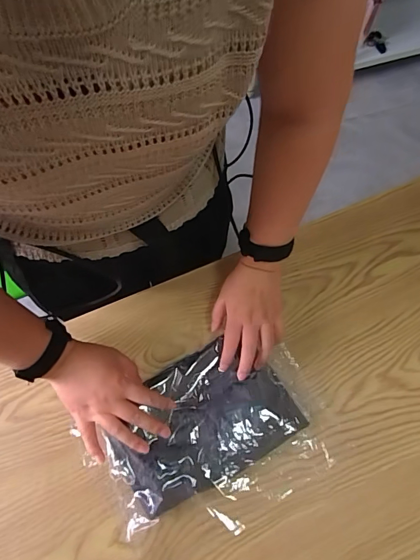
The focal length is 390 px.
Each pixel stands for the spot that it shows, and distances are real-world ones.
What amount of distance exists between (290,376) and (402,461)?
0.561 ft

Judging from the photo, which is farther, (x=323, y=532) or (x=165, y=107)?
(x=323, y=532)

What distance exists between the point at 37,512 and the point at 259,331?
13.70 inches

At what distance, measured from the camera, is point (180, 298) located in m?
0.576

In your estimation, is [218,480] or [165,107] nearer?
[165,107]

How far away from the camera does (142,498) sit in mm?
458

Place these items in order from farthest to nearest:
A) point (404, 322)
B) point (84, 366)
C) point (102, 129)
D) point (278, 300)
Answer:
point (404, 322), point (278, 300), point (84, 366), point (102, 129)

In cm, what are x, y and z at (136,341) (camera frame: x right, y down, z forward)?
(-10.4, 8.7, 54.9)

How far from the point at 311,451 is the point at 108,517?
0.259 metres

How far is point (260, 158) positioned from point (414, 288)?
1.143 ft

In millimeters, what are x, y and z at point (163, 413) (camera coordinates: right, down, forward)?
(-58, 166, 481)

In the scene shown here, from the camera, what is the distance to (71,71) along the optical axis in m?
0.203

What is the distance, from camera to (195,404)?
0.491 meters

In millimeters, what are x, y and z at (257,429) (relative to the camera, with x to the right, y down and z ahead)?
(59, 185, 479)

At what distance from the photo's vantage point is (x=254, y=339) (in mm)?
488

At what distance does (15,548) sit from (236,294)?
1.298 feet

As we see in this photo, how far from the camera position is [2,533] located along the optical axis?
1.503 feet

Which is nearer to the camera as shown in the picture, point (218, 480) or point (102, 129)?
point (102, 129)

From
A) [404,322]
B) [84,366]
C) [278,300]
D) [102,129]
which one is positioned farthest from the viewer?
[404,322]

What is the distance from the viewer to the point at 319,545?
46.2 centimetres

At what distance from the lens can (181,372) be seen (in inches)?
19.80

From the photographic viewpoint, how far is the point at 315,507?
47.8 centimetres

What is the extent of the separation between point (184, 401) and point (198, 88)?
374 millimetres
